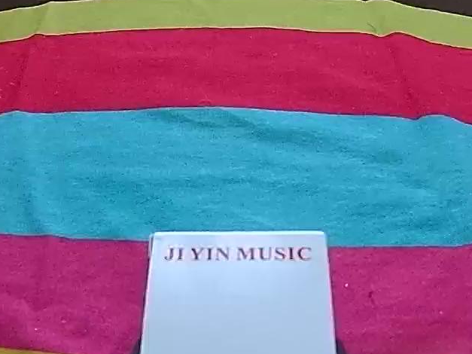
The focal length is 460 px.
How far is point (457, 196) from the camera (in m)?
0.160
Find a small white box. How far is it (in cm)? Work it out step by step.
Location: (239, 307)
Edge pixels: (142, 335), (333, 334)
Size in pixels = sqrt((333 - 142)^2 + (335 - 334)^2) = 191 px
True size ≈ 3.9 cm
Depth = focal length * true size / size in pixels = 460 * 3.9 / 191 = 9.4 cm
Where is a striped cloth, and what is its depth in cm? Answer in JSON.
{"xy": [84, 22], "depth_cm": 23.1}
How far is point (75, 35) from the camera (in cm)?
22.3
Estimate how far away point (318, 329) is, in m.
0.092
